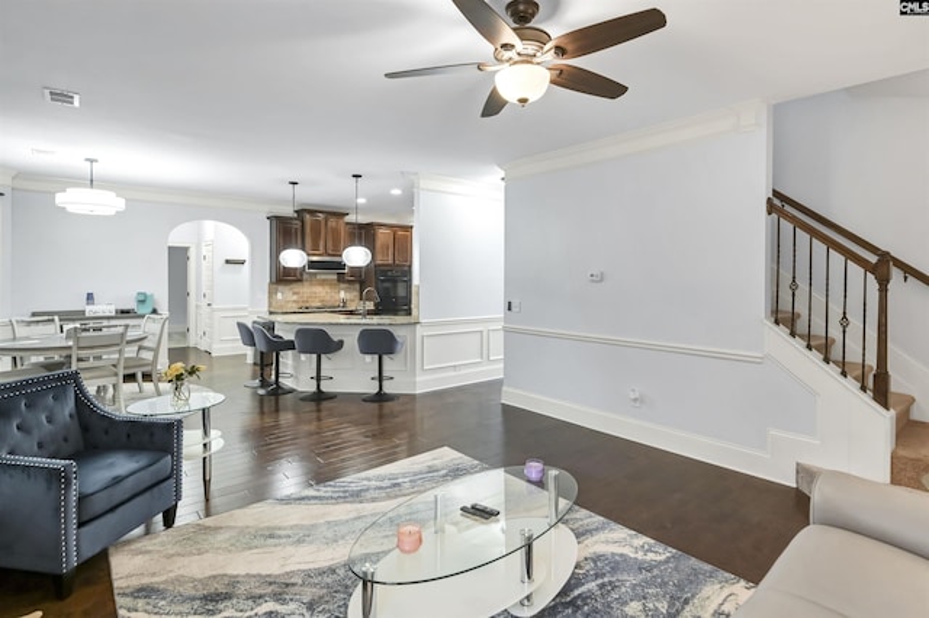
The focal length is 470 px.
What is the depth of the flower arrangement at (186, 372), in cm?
325.2
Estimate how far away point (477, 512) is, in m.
2.19
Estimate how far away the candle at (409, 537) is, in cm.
187.6
